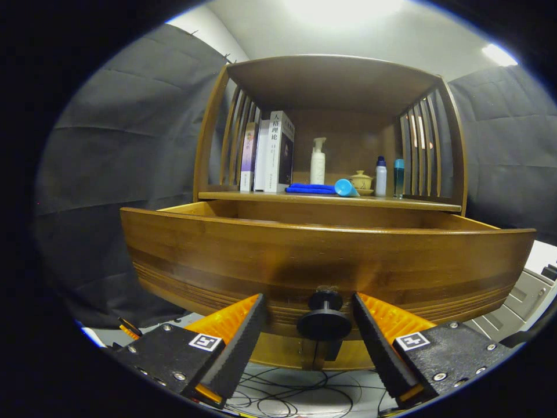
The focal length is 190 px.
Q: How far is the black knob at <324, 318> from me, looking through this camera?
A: 101 mm.
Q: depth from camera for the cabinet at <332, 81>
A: 404 mm.
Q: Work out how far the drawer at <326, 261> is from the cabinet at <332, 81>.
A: 545 mm.
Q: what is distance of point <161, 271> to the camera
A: 175 mm.
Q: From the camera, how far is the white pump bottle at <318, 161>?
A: 540 mm.
